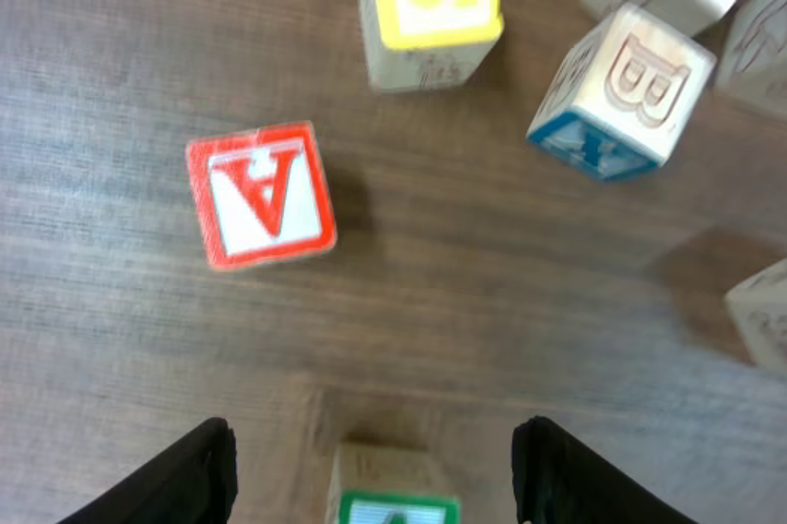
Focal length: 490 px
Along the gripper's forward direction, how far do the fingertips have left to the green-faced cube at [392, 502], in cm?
About 0.8 cm
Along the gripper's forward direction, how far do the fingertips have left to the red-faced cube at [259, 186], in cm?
About 3.9 cm
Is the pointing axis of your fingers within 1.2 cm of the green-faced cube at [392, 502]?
No
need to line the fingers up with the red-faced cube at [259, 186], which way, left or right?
Left
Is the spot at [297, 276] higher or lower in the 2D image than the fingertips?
Higher
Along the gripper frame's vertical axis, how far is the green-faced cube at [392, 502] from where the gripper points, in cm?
Down: 2.7 cm
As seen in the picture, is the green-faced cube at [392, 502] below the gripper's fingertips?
Yes
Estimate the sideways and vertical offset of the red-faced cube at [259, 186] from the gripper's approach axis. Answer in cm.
Left: 2.8 cm, up: 4.0 cm
